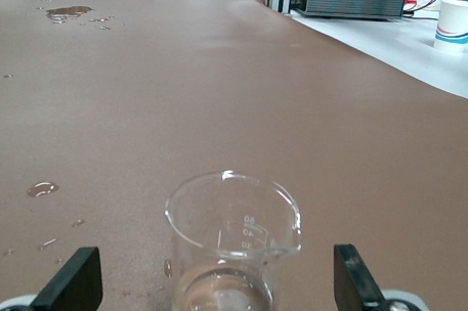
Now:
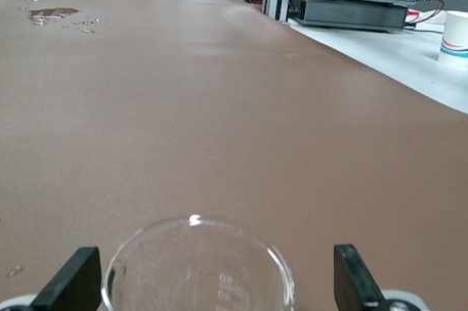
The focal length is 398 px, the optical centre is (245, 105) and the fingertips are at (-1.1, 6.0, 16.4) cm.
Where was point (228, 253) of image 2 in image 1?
[250, 198]
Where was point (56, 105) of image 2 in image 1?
[87, 95]
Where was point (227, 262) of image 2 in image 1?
[250, 206]
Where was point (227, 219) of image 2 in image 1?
[248, 174]
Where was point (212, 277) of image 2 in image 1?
[238, 220]
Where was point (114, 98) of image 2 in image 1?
[136, 88]
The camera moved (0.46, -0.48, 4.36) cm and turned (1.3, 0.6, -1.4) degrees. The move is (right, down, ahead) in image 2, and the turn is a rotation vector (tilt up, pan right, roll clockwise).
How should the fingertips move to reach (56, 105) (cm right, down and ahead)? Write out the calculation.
Same point in image 1: (87, 95)
Lens distortion: small
Corrected for the turn = (87, 95) rotated by (-1.3, -0.6, 1.4) degrees = (82, 100)
Parallax in x = 82 - 56 = 26 px
Pixels from centre = 82 - 245 = -163 px
Depth = (focal length * move right - pixels from centre * move ahead) / parallax = (398 * 0.46 - (-163) * 4.36) / 26 = (183.08 - (-710.68)) / 26 = 893.76 / 26 = 34.4 cm
Right of the camera = (x - centre x) * depth / focal length = (56 - 245) * 34.4 / 398 = -16.3 cm
Down from the camera = (y - centre y) * depth / focal length = (105 - 105) * 34.4 / 398 = 0.0 cm
Offset = (right, down, depth) - fingertips = (-16.3, 0.0, 34.4) - (-1.1, 6.0, 16.4) = (-15.2, -6.0, 18.0) cm
Would the fingertips close on that exact spot? no
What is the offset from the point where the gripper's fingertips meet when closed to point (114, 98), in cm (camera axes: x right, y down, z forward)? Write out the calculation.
Same point in image 1: (136, 88)
Lens distortion: small
Corrected for the turn = (136, 88) rotated by (-1.3, -0.6, 1.4) degrees = (132, 94)
Parallax in x = 132 - 114 = 18 px
Pixels from centre = 132 - 245 = -113 px
Depth = (focal length * move right - pixels from centre * move ahead) / parallax = (398 * 0.46 - (-113) * 4.36) / 18 = (183.08 - (-492.68)) / 18 = 675.76 / 18 = 37.5 cm
Right of the camera = (x - centre x) * depth / focal length = (114 - 245) * 37.5 / 398 = -12.3 cm
Down from the camera = (y - centre y) * depth / focal length = (98 - 105) * 37.5 / 398 = -0.7 cm
Offset = (right, down, depth) - fingertips = (-12.3, -0.7, 37.5) - (-1.1, 6.0, 16.4) = (-11.2, -6.7, 21.1) cm
Would the fingertips close on that exact spot? no
